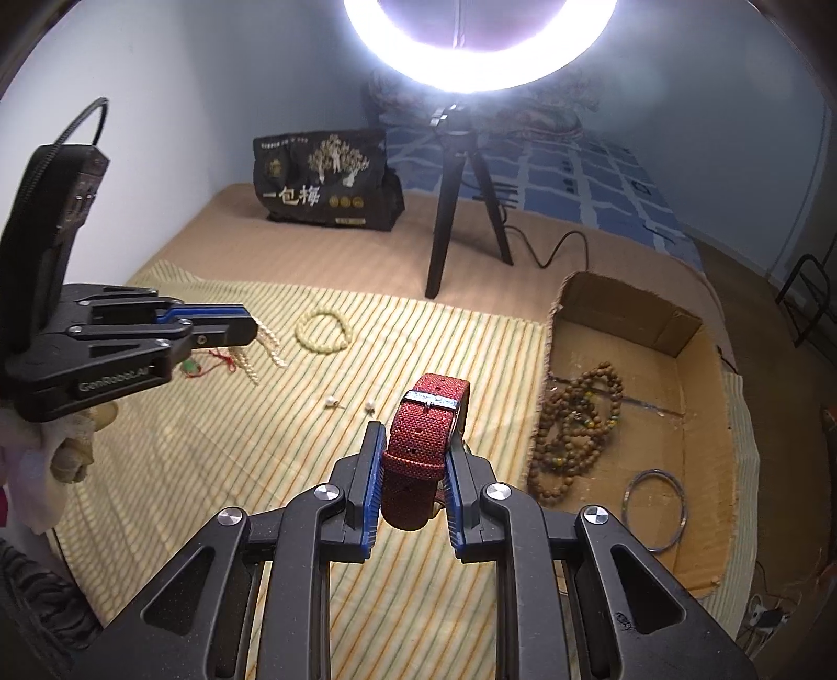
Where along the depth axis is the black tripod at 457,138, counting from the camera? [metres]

0.257 metres

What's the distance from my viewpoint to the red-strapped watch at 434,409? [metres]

0.105 metres

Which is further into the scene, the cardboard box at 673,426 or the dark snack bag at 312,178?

the dark snack bag

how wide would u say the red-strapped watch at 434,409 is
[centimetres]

1.9 centimetres

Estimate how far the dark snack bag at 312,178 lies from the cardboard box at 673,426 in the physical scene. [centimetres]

52.3 centimetres

